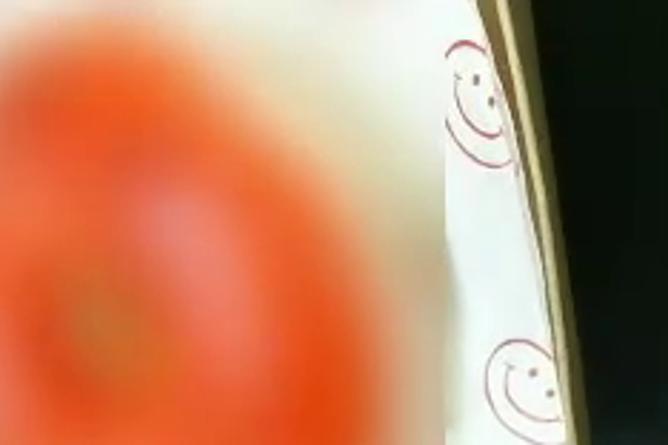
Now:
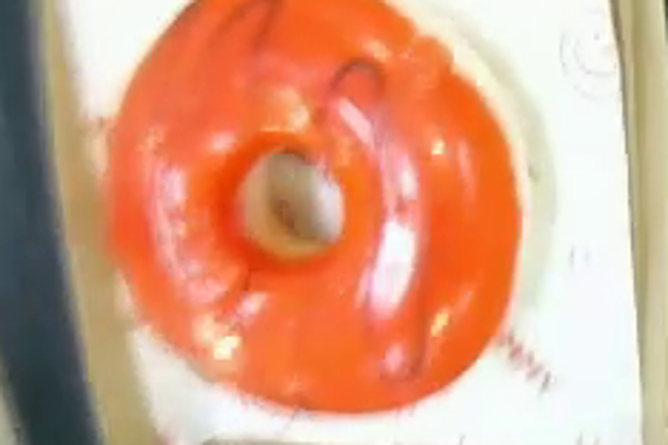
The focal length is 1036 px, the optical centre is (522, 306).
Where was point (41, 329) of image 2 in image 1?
out of view
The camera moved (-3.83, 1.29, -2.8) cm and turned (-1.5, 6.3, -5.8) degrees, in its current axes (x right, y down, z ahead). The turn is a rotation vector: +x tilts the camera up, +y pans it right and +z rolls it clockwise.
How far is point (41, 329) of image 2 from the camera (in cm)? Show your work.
Match in image 1: out of view, so can't triangulate
Estimated depth ≈ 27.2 cm
